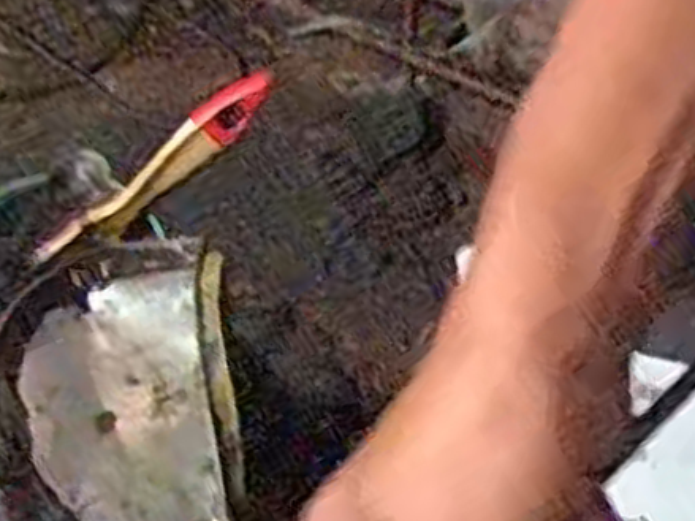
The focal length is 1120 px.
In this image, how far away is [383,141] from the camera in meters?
1.402

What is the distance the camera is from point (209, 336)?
1.412 feet

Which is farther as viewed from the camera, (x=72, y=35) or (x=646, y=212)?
(x=72, y=35)

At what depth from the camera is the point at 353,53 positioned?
1.486 meters

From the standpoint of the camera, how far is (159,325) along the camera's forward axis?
1.576ft

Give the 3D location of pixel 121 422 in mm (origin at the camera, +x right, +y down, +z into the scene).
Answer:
(-91, 65, 459)

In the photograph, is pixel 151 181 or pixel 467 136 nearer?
pixel 151 181

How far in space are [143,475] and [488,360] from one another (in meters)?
0.210

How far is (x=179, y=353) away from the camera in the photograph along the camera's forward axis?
47.4 centimetres

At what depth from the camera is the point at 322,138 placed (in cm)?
141.5

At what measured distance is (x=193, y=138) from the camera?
51.2cm

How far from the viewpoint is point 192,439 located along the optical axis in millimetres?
462

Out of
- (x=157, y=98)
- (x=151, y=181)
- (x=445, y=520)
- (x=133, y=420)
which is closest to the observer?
(x=445, y=520)

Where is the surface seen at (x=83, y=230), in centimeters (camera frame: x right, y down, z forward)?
(-12.2, -1.4, 52.5)

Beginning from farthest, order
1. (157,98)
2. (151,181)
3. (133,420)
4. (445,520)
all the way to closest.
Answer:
1. (157,98)
2. (151,181)
3. (133,420)
4. (445,520)

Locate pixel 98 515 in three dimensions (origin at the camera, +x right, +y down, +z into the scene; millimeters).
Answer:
(-96, 98, 439)

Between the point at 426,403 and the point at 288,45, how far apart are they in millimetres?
1267

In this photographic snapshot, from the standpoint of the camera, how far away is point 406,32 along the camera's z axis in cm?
147.7

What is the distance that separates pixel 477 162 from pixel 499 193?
110.6cm

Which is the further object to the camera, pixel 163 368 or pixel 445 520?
pixel 163 368

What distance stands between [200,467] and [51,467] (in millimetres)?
58

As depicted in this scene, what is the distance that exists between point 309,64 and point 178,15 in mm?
193

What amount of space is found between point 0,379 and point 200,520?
0.100 m
